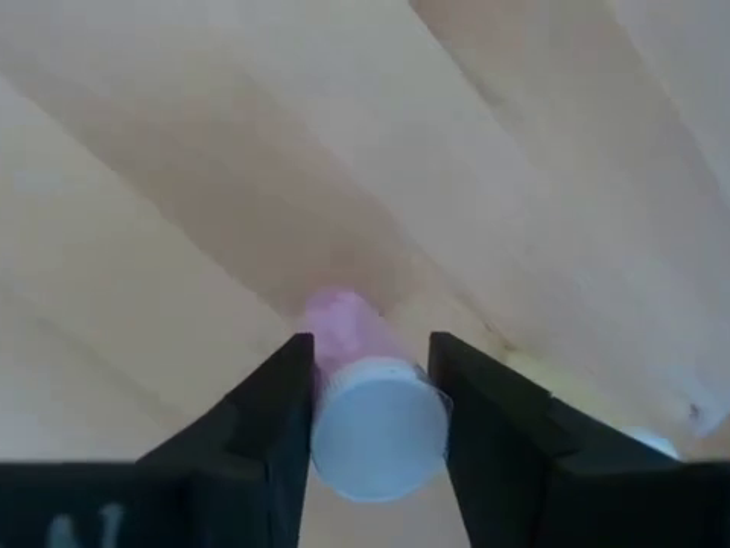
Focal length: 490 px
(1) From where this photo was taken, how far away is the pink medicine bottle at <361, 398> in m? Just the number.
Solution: 0.088
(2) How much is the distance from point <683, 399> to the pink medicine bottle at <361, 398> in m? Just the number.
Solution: 0.183
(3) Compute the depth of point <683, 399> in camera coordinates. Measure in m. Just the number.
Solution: 0.212
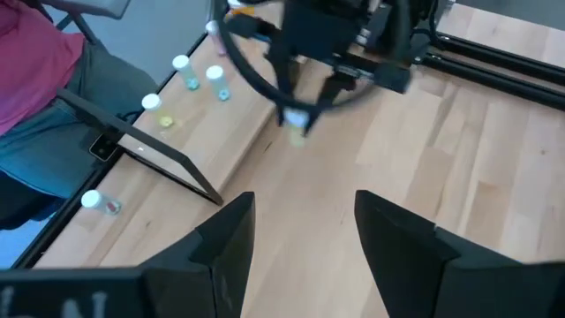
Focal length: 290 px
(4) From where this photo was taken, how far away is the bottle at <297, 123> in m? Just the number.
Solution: 0.302
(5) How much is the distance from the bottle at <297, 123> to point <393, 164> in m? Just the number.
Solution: 0.248
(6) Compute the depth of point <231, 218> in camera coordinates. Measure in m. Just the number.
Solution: 0.081
